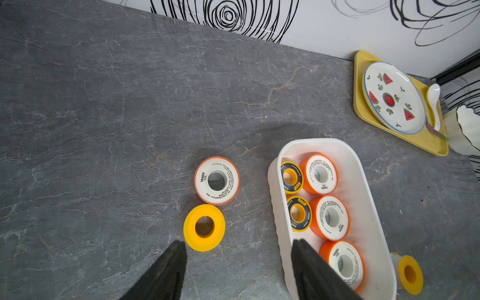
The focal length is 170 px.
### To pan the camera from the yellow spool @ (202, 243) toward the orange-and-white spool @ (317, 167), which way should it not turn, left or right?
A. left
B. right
A

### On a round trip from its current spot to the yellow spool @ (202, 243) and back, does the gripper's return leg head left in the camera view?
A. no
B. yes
A

